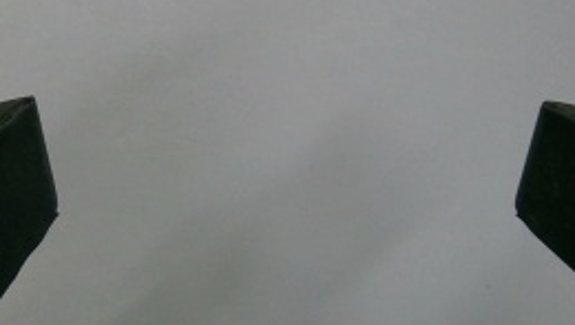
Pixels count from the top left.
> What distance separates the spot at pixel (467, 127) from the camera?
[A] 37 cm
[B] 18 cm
B
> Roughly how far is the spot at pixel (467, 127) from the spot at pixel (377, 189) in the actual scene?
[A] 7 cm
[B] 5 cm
B
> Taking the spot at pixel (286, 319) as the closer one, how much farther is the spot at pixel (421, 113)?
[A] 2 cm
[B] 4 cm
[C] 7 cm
B
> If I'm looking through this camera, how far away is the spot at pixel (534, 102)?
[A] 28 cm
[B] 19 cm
B
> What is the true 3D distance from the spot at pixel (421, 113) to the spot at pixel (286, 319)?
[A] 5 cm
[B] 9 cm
B
